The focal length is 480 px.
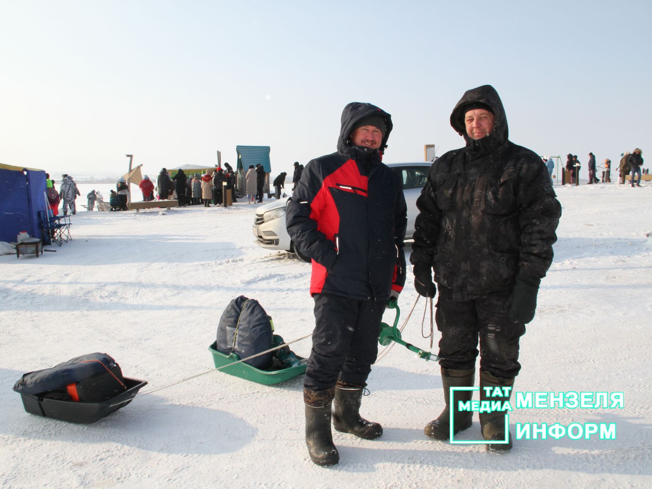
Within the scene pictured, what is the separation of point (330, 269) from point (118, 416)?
5.83ft

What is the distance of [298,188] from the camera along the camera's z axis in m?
2.63

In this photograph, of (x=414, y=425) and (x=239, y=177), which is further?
(x=239, y=177)

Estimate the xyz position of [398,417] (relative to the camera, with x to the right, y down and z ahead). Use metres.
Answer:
(0.46, 1.09, 3.02)

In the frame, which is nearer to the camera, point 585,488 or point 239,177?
point 585,488

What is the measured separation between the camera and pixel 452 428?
2.72 meters

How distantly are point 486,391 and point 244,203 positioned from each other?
823 inches

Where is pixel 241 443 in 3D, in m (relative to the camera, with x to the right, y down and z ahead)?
(-0.48, 1.14, 2.73)

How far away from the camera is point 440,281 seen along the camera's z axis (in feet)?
8.96

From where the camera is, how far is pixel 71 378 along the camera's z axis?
115 inches

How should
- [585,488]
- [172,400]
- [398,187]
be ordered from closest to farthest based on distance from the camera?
[585,488] < [398,187] < [172,400]

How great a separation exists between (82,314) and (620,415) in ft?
17.6

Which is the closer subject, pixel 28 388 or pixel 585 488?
pixel 585 488

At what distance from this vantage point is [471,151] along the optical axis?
8.75ft

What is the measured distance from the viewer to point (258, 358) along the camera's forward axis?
3531 mm

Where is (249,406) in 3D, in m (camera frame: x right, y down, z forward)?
(-0.51, 1.08, 3.19)

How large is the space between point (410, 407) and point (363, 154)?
168 cm

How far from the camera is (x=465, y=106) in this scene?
8.93ft

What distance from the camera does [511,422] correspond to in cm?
290

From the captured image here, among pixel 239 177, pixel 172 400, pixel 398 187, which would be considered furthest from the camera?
pixel 239 177

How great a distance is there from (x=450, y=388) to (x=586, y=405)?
103 cm

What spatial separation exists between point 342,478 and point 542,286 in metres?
4.45

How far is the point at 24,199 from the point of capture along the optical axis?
10.3 m
